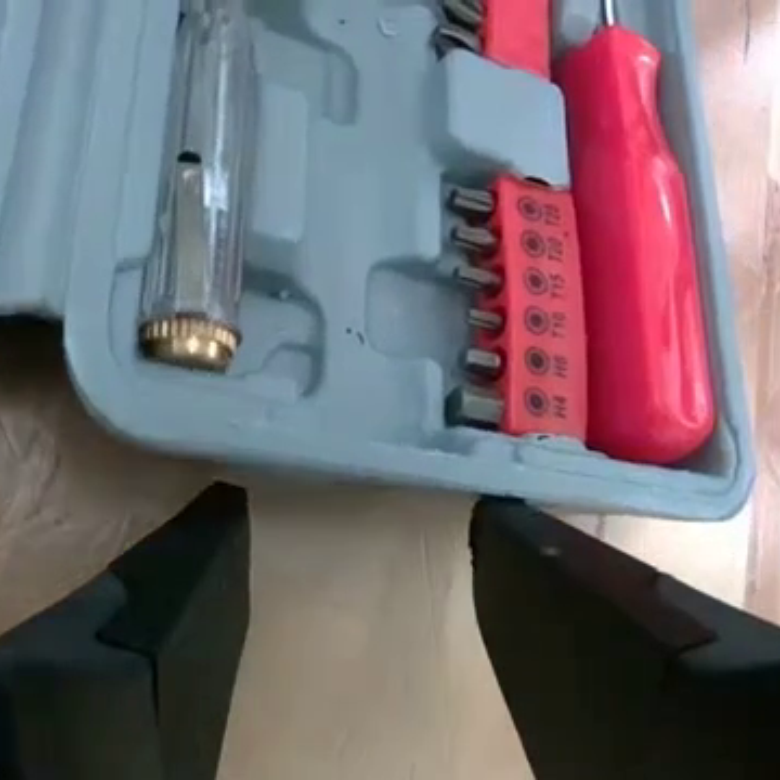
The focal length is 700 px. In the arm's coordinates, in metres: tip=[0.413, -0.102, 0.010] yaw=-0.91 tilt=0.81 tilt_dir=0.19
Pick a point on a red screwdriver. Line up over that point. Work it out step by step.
Red screwdriver: at (651, 397)
Going straight down, the gripper lands at: (347, 525)
Gap right in the image: about 0.039 m
Gap up in the image: about 0.018 m
Image right, in the arm's axes = (cos(yaw), sin(yaw)) = (cos(-0.91), sin(-0.91)) = (0.614, -0.790)
Image up, in the arm's axes = (-sin(yaw), cos(yaw)) = (0.790, 0.614)
Move = gap right * image right + gap up * image up = 0.039 * (0.614, -0.790) + 0.018 * (0.790, 0.614) = (0.038, -0.020) m
Goal = tip + move = (0.413, -0.102) + (0.038, -0.020) = (0.451, -0.122) m
Distance to move = sqrt(0.038^2 + (-0.020)^2) = 0.043 m
Lined up already (within 0.02 m)? 0.043 >= 0.02, so no
